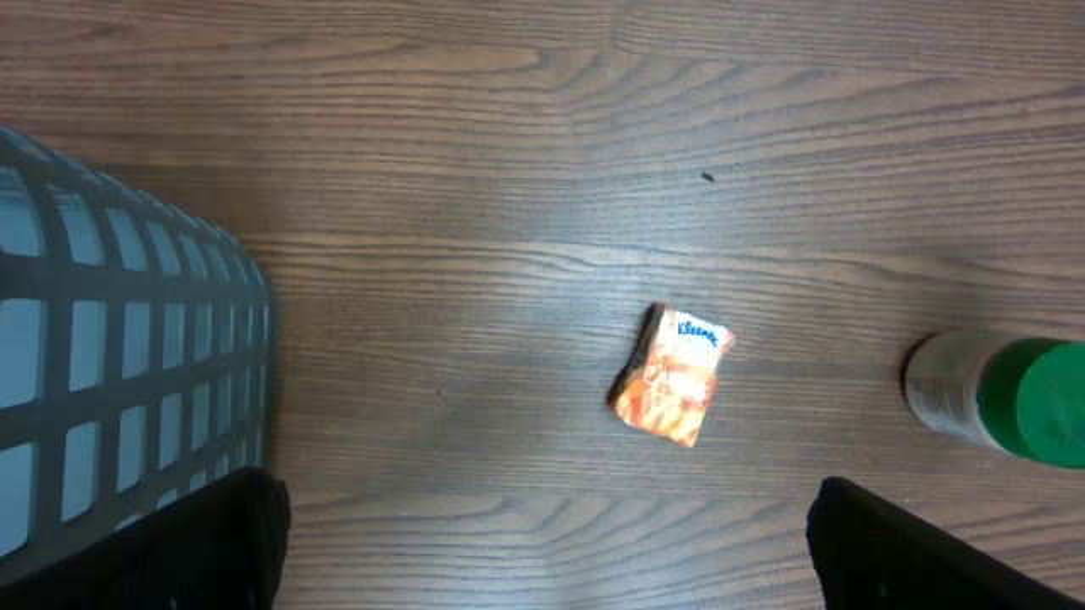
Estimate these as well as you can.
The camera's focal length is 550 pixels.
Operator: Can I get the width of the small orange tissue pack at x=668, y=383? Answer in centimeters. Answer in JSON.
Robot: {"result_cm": 5.0}
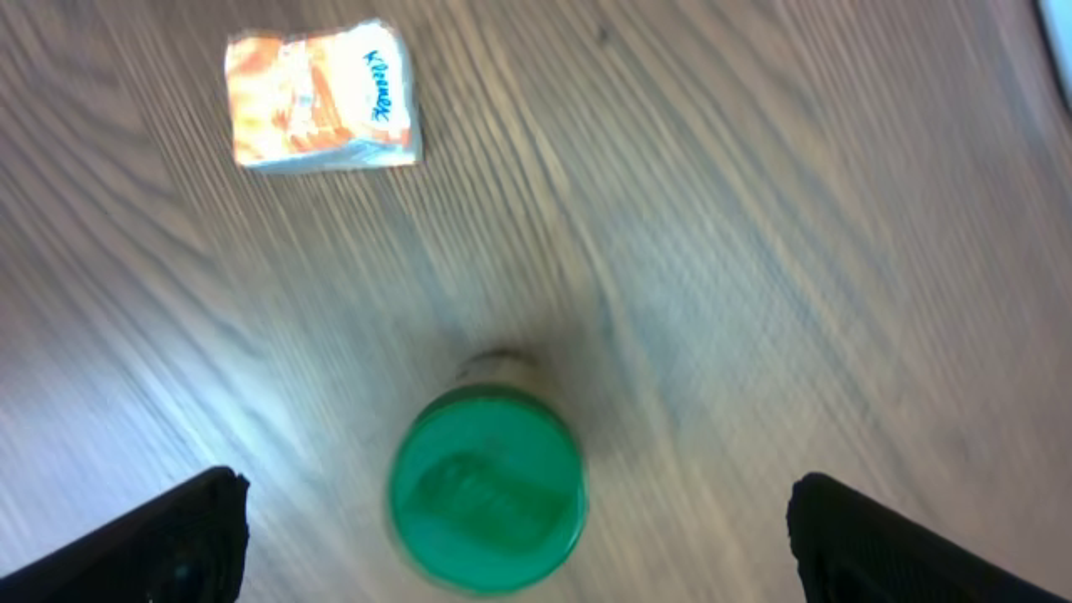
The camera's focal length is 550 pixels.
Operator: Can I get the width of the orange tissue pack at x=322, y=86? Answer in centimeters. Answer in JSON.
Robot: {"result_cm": 5.2}
